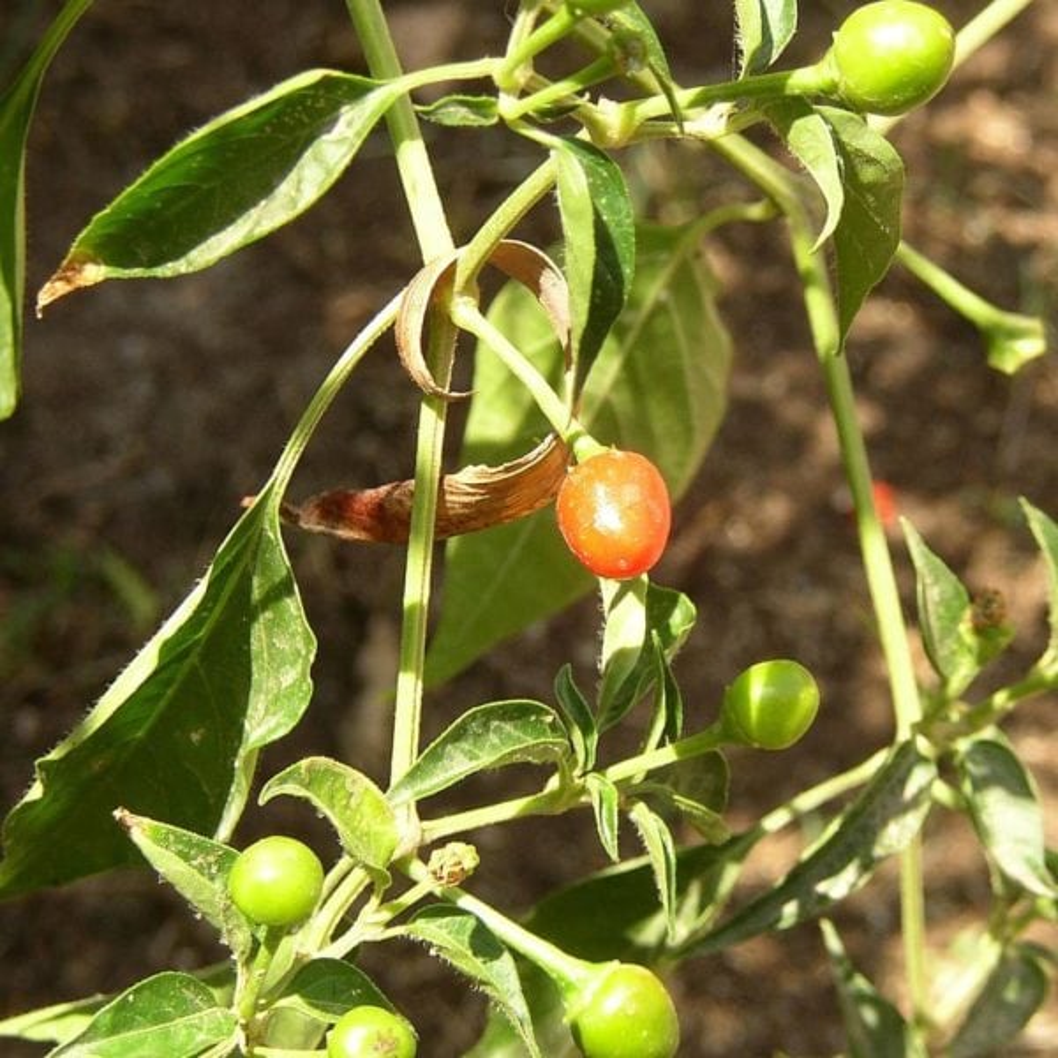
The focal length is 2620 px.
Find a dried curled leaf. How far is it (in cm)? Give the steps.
Location: (455, 499)
Opposite edges: (286, 521), (561, 478)
Size in pixels = √((561 - 286)² + (521 - 478)²) = 278 px
Real size ≈ 2.0 cm
Depth = focal length × real size / size in pixels = 2620 × 2.0 / 278 = 18.8 cm
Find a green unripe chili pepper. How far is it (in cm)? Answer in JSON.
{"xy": [771, 704], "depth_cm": 18.1}
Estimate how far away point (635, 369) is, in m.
0.261
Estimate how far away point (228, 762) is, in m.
0.196
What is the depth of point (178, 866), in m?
0.173
